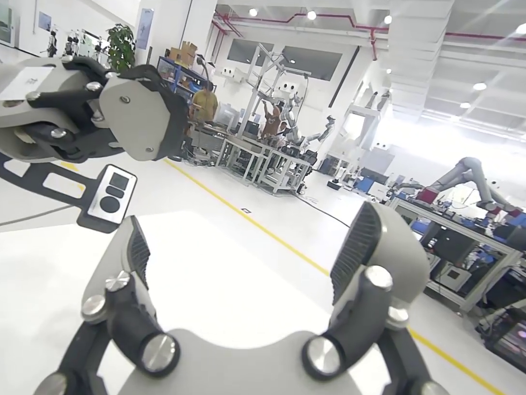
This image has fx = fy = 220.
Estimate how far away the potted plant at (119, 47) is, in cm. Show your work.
Actual size ≈ 56.9 cm
Edge pixels: (108, 48), (135, 47)
Apparent size = √((135 - 108)² + (48 - 47)²) = 27 px
Distance = focal length × actual size / apparent size = 220 × 56.9 / 27 = 463.6 cm
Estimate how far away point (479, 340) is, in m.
2.138
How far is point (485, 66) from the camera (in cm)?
424.7
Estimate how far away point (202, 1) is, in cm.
445.3
